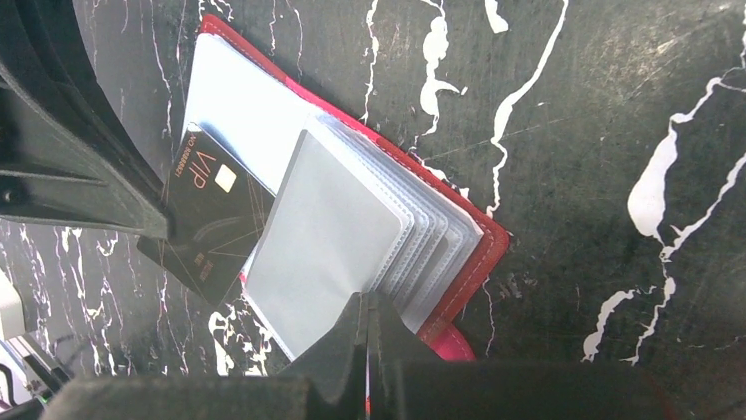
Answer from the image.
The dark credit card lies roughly 4 inches from the fingertips.
